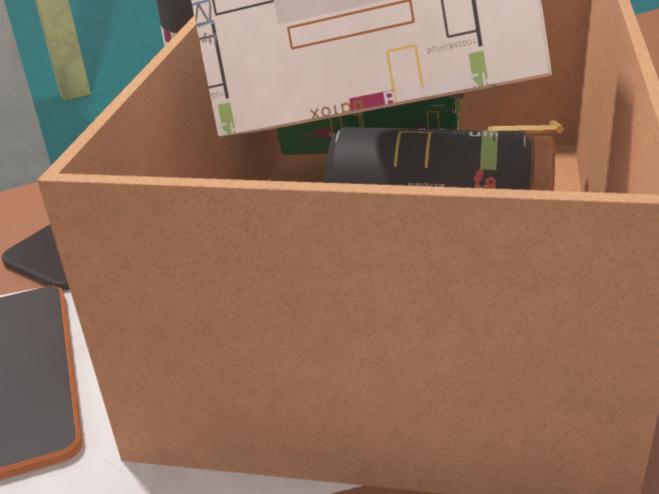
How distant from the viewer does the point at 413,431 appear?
1.264ft

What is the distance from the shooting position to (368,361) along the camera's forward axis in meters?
0.365

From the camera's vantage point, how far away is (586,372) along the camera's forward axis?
1.137ft

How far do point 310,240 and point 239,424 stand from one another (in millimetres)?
119

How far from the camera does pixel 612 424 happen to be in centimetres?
36.0

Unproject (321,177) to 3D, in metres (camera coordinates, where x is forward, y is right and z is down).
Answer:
(0.673, -0.006, -0.057)

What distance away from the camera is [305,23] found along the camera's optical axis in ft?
1.418

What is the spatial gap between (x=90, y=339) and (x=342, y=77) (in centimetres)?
18.3

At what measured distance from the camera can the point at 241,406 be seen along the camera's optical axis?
39.7cm

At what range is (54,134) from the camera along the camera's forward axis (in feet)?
8.409

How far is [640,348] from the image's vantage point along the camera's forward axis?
33.5cm

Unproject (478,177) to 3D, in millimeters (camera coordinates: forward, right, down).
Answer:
(530, 96, -44)

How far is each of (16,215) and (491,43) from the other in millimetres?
422

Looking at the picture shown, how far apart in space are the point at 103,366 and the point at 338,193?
0.519 ft

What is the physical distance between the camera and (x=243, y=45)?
0.443 meters

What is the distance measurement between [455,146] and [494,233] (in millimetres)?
233

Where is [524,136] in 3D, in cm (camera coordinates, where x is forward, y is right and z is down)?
(54.2, 12.8, -7.3)
